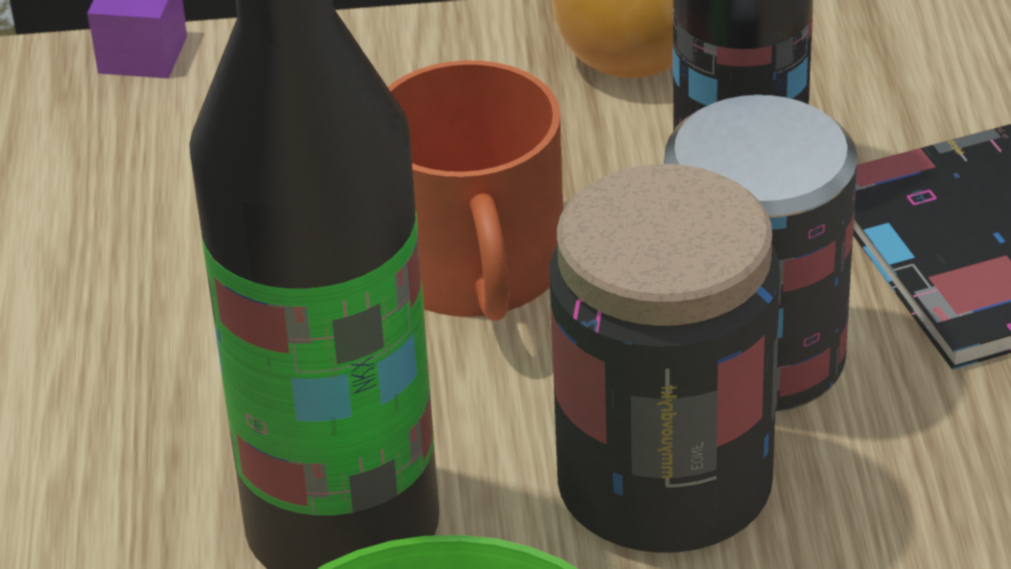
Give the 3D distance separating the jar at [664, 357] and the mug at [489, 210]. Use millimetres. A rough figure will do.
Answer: Roughly 152 millimeters
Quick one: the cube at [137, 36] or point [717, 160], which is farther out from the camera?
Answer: The cube at [137, 36]
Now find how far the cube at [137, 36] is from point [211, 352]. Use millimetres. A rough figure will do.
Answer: Roughly 203 millimeters
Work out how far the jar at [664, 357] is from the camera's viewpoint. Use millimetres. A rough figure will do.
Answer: Roughly 967 millimeters
